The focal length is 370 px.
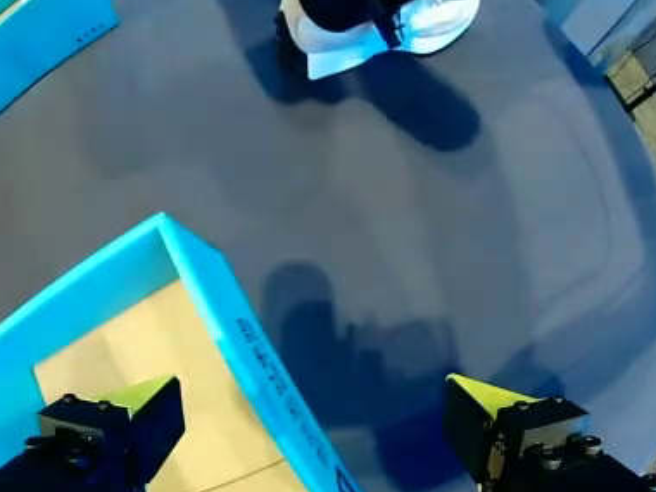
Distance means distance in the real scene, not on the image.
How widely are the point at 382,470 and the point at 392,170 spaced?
31.9cm

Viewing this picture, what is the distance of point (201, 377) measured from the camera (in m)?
0.33

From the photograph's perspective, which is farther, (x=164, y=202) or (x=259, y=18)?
(x=259, y=18)

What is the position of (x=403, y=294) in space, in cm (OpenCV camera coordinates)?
(7.5, 4.8, 35.9)

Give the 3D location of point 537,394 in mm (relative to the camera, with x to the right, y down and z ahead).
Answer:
(240, 169, 342)

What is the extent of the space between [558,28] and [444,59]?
0.28m

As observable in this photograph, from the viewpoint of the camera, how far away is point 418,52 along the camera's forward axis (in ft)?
1.35

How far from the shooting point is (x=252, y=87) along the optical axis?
0.40 m

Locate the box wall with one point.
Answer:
(285, 410)

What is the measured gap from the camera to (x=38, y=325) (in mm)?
231

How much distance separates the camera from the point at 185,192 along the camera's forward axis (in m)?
0.37

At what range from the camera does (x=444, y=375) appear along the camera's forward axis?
345mm

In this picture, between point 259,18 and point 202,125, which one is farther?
point 259,18

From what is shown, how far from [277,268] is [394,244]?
12.1cm

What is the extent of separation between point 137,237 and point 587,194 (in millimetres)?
507

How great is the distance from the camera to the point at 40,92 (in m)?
0.39

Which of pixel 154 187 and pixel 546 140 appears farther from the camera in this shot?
pixel 546 140

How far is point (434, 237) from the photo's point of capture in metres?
0.37
